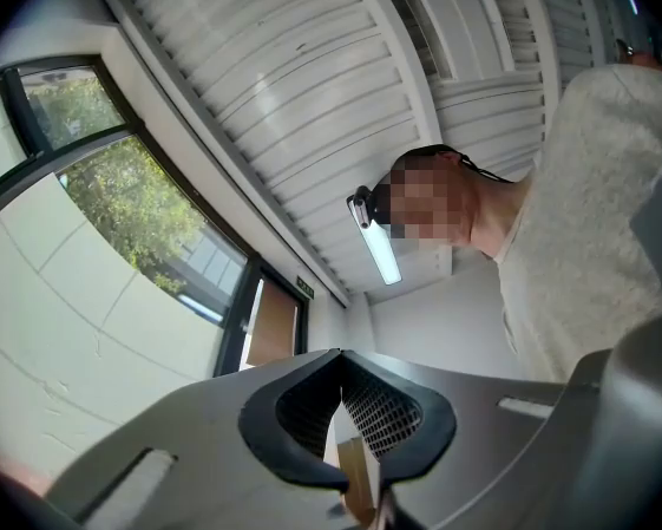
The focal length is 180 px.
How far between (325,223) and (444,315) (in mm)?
1833

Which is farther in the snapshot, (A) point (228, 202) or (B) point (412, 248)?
(B) point (412, 248)

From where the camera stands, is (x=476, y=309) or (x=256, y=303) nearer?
(x=256, y=303)

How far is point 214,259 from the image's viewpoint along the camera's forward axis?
4.195ft

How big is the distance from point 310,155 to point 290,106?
41.7 cm

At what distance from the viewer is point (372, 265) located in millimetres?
2272

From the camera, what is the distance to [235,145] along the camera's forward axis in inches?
47.09

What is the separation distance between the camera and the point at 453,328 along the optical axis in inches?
71.59

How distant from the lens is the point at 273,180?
57.00 inches

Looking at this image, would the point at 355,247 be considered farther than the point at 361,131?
Yes

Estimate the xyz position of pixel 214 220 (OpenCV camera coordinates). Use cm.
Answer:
(-99.8, -37.4, 133.2)

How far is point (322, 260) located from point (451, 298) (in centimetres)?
174.8

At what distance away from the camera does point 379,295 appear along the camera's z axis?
2.578 m

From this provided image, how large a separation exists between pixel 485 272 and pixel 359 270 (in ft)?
5.855

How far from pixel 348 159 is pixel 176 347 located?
1.817 m

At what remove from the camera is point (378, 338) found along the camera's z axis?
2.215 metres

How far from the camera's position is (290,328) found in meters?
1.754

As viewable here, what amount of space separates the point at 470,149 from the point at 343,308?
2.453 meters

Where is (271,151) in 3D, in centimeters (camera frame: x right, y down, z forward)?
(-49.3, -93.7, 127.4)

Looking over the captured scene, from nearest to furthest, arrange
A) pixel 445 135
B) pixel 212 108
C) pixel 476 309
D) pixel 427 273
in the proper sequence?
1. pixel 212 108
2. pixel 445 135
3. pixel 476 309
4. pixel 427 273

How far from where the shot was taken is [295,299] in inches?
81.40

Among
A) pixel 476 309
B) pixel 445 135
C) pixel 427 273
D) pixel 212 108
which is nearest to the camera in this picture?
pixel 212 108

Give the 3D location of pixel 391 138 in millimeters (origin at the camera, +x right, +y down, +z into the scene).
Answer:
(505, -1054, 1243)
